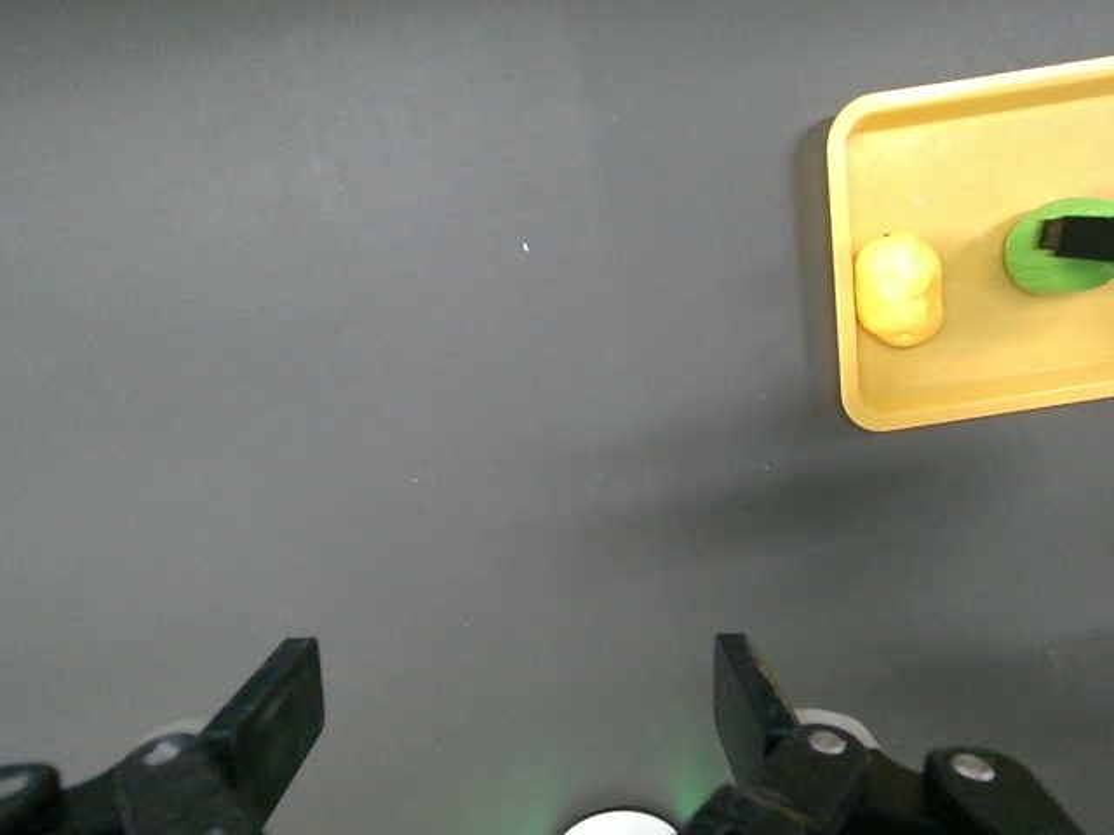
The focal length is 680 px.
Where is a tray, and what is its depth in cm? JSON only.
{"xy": [949, 160], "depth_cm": 54.4}
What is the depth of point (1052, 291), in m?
0.544
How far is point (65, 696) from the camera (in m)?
0.631
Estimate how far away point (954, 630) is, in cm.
63.8
